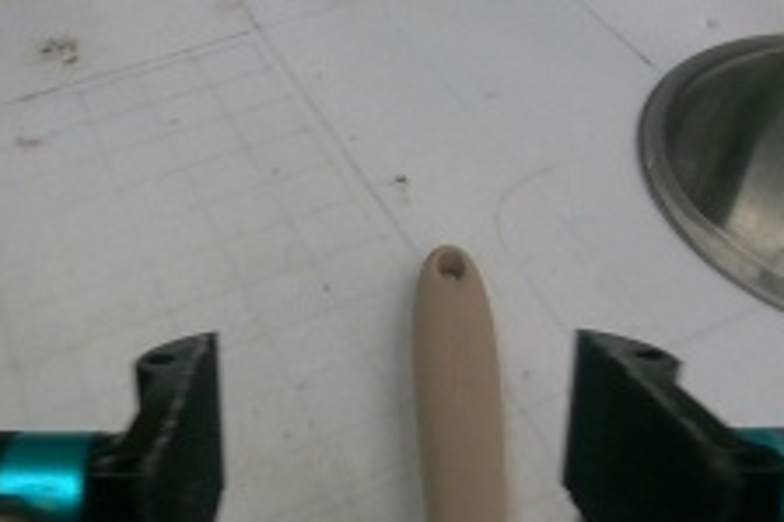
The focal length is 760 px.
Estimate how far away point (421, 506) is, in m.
0.19
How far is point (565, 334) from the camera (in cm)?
22.1
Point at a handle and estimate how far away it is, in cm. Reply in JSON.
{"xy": [456, 355], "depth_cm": 20.3}
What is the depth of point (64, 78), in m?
0.30
